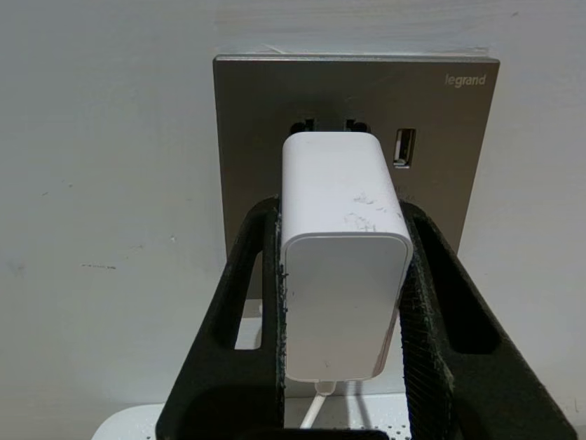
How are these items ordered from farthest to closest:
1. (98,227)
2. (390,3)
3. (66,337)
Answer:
1. (66,337)
2. (98,227)
3. (390,3)

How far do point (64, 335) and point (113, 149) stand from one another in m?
0.091

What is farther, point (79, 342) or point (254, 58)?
point (79, 342)

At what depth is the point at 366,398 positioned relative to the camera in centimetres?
22.4

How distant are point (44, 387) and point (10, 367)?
0.018 m

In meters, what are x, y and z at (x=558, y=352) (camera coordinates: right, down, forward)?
(0.127, 0.064, 0.212)

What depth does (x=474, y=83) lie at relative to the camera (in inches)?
5.70

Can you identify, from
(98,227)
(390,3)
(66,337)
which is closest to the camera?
(390,3)

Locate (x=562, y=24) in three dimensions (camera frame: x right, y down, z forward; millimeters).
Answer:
(86, -62, 144)

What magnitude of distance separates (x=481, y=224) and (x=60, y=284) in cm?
17.1

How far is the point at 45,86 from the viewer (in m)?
0.148

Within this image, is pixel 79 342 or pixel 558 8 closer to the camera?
pixel 558 8

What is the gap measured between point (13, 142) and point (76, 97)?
29 millimetres

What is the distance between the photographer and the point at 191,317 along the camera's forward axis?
19.4cm

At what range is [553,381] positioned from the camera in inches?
8.69

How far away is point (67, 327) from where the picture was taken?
0.194 m

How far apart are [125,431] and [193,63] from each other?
0.548ft

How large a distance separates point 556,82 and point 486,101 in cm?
2.8

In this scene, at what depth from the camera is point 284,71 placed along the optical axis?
5.56 inches

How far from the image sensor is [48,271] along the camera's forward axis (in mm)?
180

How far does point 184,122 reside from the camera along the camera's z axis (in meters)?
0.155

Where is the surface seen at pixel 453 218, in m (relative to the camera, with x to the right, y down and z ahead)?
(0.061, 0.000, 0.170)

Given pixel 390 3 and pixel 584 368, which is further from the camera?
pixel 584 368
